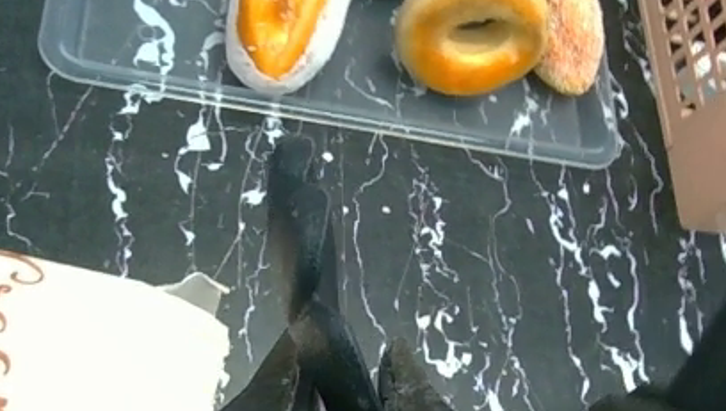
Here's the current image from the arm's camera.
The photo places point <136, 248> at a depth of 420 mm.
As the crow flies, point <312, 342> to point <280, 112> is 367 mm.
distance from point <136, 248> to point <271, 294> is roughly 79 mm
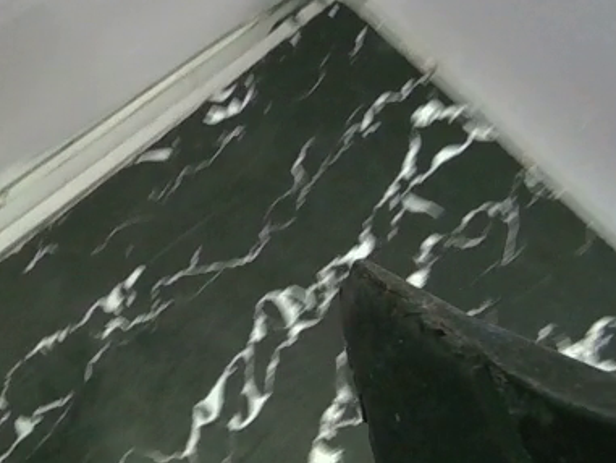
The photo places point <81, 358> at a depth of 312 mm.
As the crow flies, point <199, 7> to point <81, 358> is 191 mm.
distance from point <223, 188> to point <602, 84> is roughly 227 mm
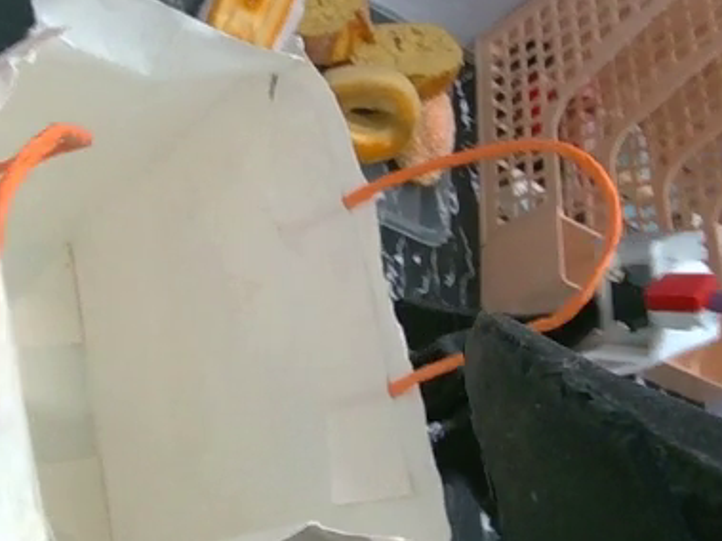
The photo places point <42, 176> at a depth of 378 mm.
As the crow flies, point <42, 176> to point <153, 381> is 122 mm.
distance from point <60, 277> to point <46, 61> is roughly 233 mm
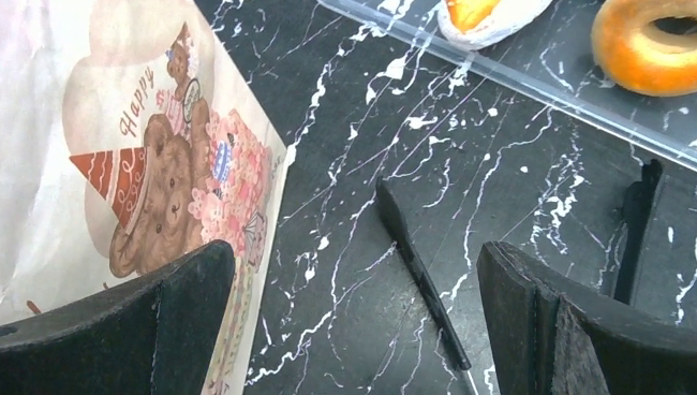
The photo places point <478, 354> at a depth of 280 mm.
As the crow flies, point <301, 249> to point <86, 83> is 195 mm.
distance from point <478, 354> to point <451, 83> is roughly 193 mm
